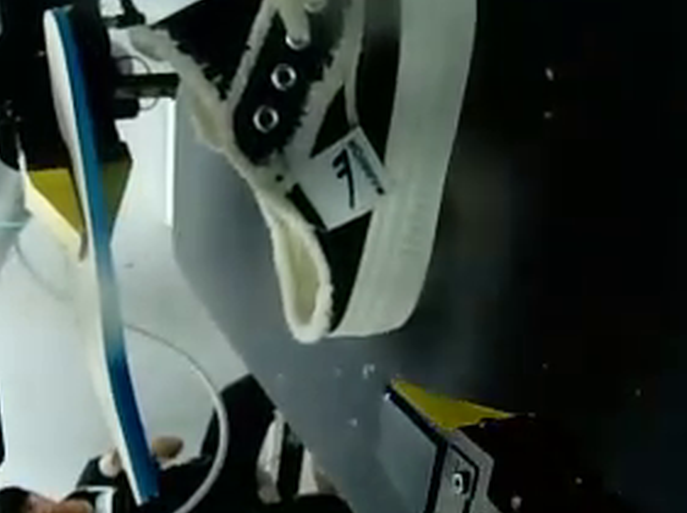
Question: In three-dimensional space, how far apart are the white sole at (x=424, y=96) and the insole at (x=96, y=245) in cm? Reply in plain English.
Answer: Somewhere around 14.7 cm.

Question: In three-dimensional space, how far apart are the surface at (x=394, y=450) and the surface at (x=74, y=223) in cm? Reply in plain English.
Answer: Somewhere around 14.6 cm.

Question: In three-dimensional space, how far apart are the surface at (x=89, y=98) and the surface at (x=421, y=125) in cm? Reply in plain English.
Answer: Somewhere around 13.8 cm.

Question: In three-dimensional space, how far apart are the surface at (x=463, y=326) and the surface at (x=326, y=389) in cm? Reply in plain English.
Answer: Somewhere around 15.1 cm.

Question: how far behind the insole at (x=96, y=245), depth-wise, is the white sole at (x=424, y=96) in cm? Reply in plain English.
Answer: It's 3.6 cm farther away.

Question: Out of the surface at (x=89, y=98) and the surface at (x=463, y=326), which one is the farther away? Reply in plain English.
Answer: The surface at (x=463, y=326) is the more distant one.

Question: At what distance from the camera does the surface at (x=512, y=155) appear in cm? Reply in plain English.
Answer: About 19.7 cm from the camera.

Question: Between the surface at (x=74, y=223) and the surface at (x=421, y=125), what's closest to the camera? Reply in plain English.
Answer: Pretty sure it's the surface at (x=74, y=223).

